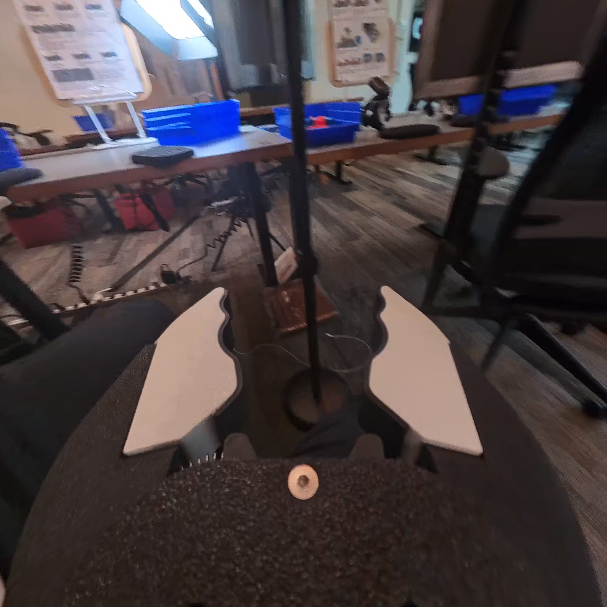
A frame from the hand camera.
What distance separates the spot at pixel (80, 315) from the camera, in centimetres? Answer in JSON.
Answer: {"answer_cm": 143.5}
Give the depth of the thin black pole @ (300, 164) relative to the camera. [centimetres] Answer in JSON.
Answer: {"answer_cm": 43.3}
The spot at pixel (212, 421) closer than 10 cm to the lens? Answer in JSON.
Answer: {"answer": true}
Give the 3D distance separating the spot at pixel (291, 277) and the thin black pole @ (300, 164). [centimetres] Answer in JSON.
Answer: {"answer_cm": 98.7}
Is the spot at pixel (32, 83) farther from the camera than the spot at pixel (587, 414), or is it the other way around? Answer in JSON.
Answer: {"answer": "spot at pixel (32, 83)"}
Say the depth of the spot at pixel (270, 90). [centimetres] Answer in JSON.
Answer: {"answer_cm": 263.4}
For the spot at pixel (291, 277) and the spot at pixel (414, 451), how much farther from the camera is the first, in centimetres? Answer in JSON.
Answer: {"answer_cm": 135.0}
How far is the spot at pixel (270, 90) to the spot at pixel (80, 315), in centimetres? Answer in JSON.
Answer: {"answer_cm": 272.6}
